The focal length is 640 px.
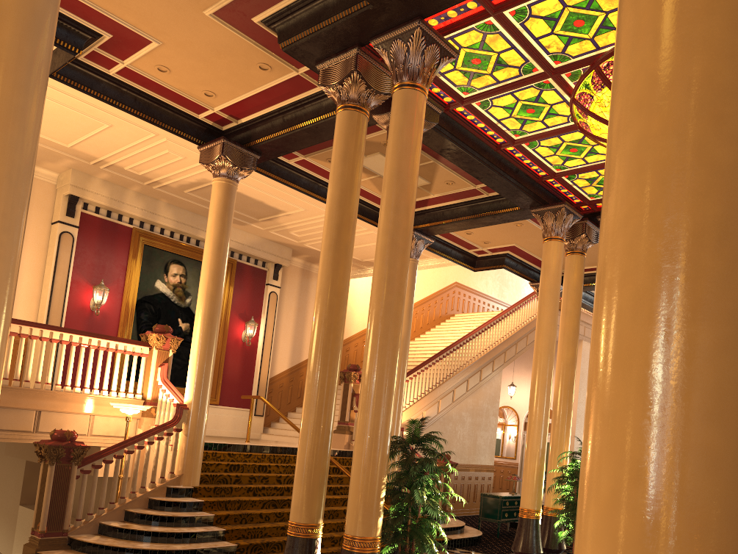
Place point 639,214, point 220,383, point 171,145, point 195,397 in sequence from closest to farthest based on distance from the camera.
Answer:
point 639,214 → point 195,397 → point 171,145 → point 220,383

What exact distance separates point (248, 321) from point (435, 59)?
9874 millimetres

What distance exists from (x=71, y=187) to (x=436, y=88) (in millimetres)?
7845

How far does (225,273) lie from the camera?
969 cm

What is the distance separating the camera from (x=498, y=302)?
24417mm

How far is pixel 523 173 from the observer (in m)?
10.2

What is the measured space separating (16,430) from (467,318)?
48.9 ft

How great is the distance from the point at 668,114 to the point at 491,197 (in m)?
10.5

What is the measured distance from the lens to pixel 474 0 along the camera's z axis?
6.75 meters

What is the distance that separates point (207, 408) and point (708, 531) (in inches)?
352

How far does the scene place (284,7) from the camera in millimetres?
7297

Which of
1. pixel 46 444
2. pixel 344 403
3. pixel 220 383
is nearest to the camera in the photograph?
pixel 46 444

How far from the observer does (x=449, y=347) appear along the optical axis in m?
15.6

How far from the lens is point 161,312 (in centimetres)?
1422

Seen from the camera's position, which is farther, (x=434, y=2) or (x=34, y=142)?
(x=434, y=2)

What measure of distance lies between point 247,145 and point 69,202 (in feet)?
16.2

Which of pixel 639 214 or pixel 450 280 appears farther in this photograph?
pixel 450 280

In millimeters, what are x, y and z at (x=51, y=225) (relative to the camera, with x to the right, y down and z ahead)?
(-6087, -924, 13119)

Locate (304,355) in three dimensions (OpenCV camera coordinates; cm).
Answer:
(-172, 212, 1725)

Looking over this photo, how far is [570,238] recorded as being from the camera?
36.7 feet

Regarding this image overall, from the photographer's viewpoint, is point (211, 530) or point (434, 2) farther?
point (211, 530)

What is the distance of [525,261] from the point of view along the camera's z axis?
1487cm

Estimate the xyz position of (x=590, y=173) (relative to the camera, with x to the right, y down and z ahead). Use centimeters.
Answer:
(341, -159, 1006)
